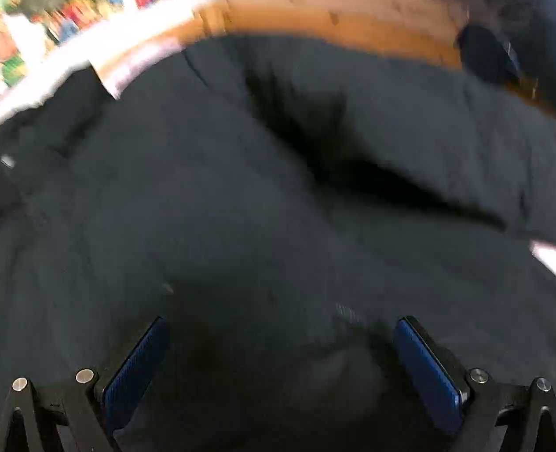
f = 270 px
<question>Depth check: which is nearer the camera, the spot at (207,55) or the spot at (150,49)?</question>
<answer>The spot at (207,55).</answer>
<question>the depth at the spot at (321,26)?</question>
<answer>40.3cm.</answer>
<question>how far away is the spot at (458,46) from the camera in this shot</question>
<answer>26.2cm.</answer>
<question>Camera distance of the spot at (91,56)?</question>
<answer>40.4cm.</answer>
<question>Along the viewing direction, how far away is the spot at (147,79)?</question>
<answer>22.5cm.</answer>
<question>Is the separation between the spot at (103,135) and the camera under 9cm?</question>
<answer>No.</answer>
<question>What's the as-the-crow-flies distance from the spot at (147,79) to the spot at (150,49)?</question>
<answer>23.0cm.</answer>
